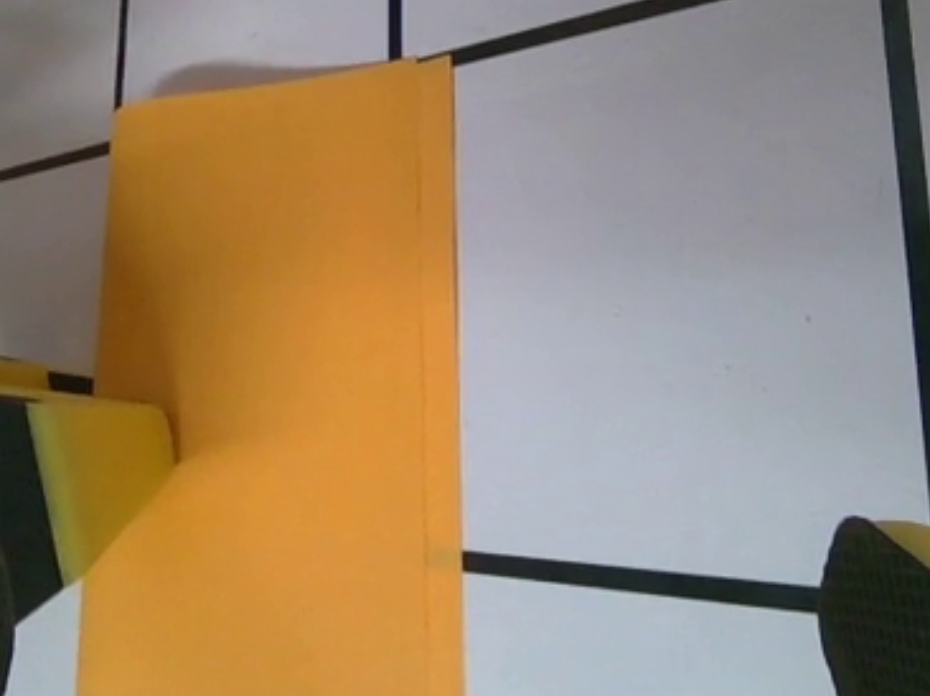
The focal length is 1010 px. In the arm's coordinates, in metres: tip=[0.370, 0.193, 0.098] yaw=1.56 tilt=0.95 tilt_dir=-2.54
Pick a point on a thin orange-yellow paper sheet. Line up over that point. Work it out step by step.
Thin orange-yellow paper sheet: at (273, 618)
Going straight down, the gripper lands at: (757, 533)
Error right in the picture ≈ -0.108 m
Error up in the picture ≈ -0.019 m
Picture right, in the arm's axes = (cos(yaw), sin(yaw)) = (cos(1.56), sin(1.56)) = (0.011, 1.000)
Picture up, in the arm's axes = (-sin(yaw), cos(yaw)) = (-1.000, 0.011)
Move = error right · picture right + error up · picture up = -0.108 · (0.011, 1.000) + (-0.019) · (-1.000, 0.011) = (0.018, -0.108) m
Goal = tip + move = (0.370, 0.193) + (0.018, -0.108) = (0.388, 0.085) m
Distance to move = √(0.018² + (-0.108)²) = 0.109 m
Lined up before moving (within 0.02 m)? 0.109 ≥ 0.02, so no
